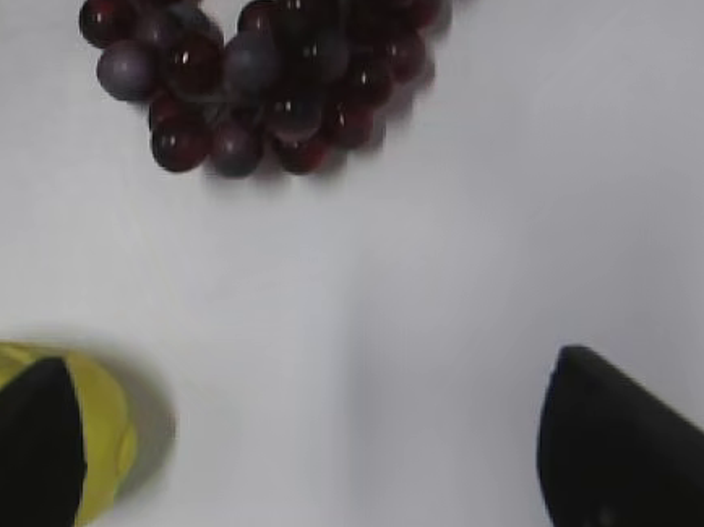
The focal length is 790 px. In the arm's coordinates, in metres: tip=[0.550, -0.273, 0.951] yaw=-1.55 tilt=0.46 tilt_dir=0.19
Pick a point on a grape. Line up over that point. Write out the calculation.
Grape: at (289, 41)
Spot straight below the gripper: (346, 334)
Error right in the picture ≈ -0.016 m
Error up in the picture ≈ 0.094 m
Picture right, in the arm's axes = (cos(yaw), sin(yaw)) = (cos(-1.55), sin(-1.55)) = (0.021, -1.000)
Picture up, in the arm's axes = (-sin(yaw), cos(yaw)) = (1.000, 0.021)
Move = error right * picture right + error up * picture up = -0.016 * (0.021, -1.000) + 0.094 * (1.000, 0.021) = (0.094, 0.018) m
New position = tip + move = (0.550, -0.273) + (0.094, 0.018) = (0.644, -0.255) m
Length of the move = sqrt(0.094^2 + 0.018^2) = 0.096 m
Already lined up (within 0.02 m)? 0.096 >= 0.02, so no
